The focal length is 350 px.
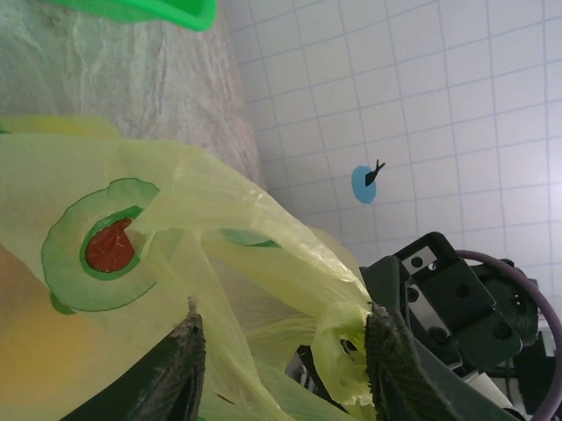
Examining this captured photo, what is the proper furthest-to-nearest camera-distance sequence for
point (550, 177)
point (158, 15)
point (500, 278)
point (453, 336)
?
1. point (550, 177)
2. point (158, 15)
3. point (500, 278)
4. point (453, 336)

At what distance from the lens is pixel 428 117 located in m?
0.654

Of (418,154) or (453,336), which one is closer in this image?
(453,336)

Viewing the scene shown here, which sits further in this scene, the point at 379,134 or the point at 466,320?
the point at 379,134

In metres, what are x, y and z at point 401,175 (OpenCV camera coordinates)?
(0.249, -0.074, 0.703)

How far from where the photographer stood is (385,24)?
0.629 meters

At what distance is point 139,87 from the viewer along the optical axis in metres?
0.400

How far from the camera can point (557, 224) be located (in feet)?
2.107

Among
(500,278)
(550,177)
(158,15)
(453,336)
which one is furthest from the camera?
(550,177)

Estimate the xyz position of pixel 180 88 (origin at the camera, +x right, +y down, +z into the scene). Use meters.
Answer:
(-0.138, -0.172, 0.475)

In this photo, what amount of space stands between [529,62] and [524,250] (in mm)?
348

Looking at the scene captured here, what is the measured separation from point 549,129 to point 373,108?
0.306m

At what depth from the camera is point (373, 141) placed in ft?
2.289

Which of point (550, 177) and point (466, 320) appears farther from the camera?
point (550, 177)

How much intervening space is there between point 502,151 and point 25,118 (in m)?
0.716

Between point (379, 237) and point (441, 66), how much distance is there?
1.169 feet

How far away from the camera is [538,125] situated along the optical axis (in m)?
0.603

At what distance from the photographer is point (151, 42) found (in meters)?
0.430

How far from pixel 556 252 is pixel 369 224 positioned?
356 millimetres

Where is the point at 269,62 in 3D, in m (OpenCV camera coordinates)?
(-0.023, -0.311, 0.713)

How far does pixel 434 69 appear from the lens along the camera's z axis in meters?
0.627

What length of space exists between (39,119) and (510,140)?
712 mm

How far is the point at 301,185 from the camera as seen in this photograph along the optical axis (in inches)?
30.41
